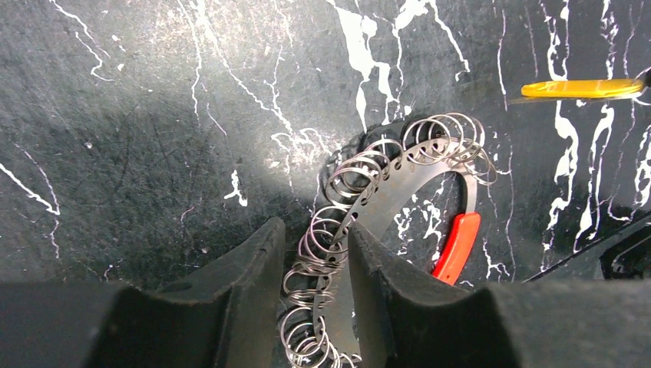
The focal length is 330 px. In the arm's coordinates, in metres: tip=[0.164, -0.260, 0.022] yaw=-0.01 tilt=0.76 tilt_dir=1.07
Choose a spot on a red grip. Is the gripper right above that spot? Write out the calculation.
Red grip: pixel (456, 244)
Spot straight below the gripper: (309, 222)
Offset right in the picture ≈ 0.091 m
Offset up in the picture ≈ -0.024 m
Picture right, in the arm's axes = (cos(yaw), sin(yaw)) = (cos(-0.01), sin(-0.01)) = (1.000, -0.010)
Picture up, in the arm's axes = (-sin(yaw), cos(yaw)) = (0.010, 1.000)
Move = offset right × picture right + offset up × picture up = 0.091 × (1.000, -0.010) + (-0.024) × (0.010, 1.000) = (0.091, -0.025) m
Target = tip + move = (0.164, -0.260) + (0.091, -0.025) = (0.255, -0.285) m
Length of the move = √(0.091² + (-0.025)²) = 0.094 m
Lined up (within 0.02 m)? 0.094 ≥ 0.02, so no
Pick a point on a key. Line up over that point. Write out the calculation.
Key: pixel (579, 87)
Spot straight below the gripper: (309, 222)
Offset right in the picture ≈ 0.117 m
Offset up in the picture ≈ 0.062 m
Picture right, in the arm's axes = (cos(yaw), sin(yaw)) = (cos(-0.01), sin(-0.01)) = (1.000, -0.010)
Picture up, in the arm's axes = (-sin(yaw), cos(yaw)) = (0.010, 1.000)
Move = offset right × picture right + offset up × picture up = 0.117 × (1.000, -0.010) + 0.062 × (0.010, 1.000) = (0.118, 0.061) m
Target = tip + move = (0.164, -0.260) + (0.118, 0.061) = (0.282, -0.199) m
Length of the move = √(0.118² + 0.061²) = 0.133 m
Lined up before the move (within 0.02 m)? 0.133 ≥ 0.02, so no
